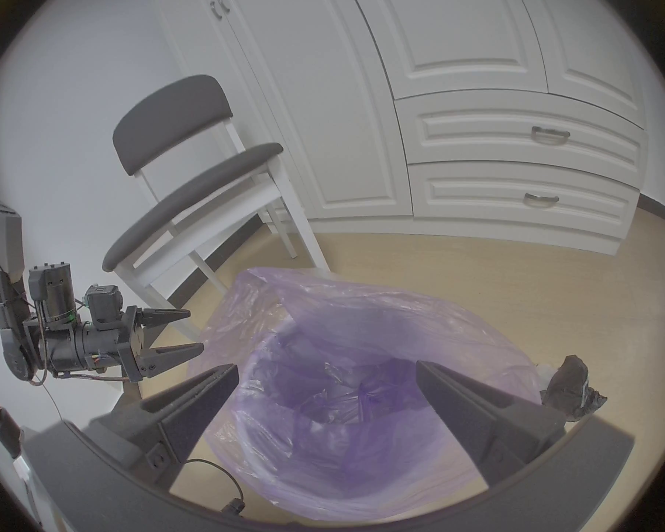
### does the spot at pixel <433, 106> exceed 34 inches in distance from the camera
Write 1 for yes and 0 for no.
0

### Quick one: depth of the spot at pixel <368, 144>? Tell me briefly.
Its depth is about 20.3 inches.

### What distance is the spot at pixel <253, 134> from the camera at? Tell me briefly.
25.3 inches from the camera.

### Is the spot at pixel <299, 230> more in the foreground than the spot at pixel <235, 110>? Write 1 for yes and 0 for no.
1

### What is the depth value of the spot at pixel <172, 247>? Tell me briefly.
Maybe 10.2 inches.

